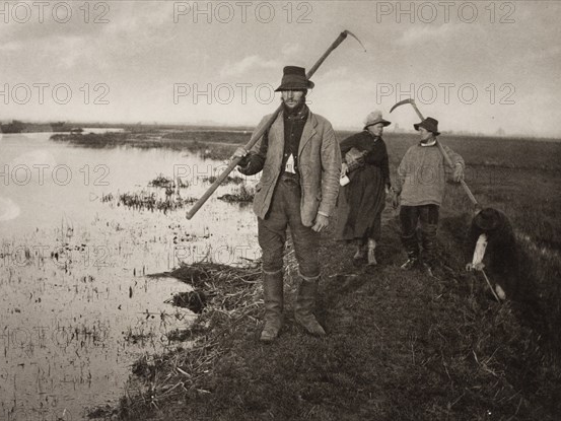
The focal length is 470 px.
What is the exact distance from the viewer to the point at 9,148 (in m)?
12.5

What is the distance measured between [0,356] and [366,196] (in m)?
4.54

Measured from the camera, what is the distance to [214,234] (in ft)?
28.9

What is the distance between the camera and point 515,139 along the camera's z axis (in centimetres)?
3258

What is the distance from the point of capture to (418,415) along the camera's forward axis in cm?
332

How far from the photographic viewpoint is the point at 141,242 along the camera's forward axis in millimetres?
8033

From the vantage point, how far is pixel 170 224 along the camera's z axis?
364 inches

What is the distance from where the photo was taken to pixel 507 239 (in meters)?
5.48

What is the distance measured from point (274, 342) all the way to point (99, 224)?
584 centimetres

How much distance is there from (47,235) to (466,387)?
7.06 meters

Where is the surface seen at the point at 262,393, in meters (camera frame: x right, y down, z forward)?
(-0.14, 1.36, 3.52)

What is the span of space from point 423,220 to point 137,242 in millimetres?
4738

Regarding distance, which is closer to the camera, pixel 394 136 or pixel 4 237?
pixel 4 237

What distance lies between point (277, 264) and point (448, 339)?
174 cm

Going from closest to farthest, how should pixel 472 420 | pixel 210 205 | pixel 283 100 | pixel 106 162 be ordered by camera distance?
pixel 472 420 → pixel 283 100 → pixel 210 205 → pixel 106 162

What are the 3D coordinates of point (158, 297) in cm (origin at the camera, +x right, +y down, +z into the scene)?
(-159, 114, 613)

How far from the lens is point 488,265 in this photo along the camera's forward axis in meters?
5.71

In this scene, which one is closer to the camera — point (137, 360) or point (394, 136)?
point (137, 360)

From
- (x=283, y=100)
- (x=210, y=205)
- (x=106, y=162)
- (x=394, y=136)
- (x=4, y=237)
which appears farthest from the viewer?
(x=394, y=136)

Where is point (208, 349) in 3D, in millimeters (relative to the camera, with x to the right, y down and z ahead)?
(-708, 1364, 4626)

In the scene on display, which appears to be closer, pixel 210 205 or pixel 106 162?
pixel 210 205

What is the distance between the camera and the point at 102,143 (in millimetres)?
20191

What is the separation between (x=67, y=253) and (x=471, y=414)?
20.4ft
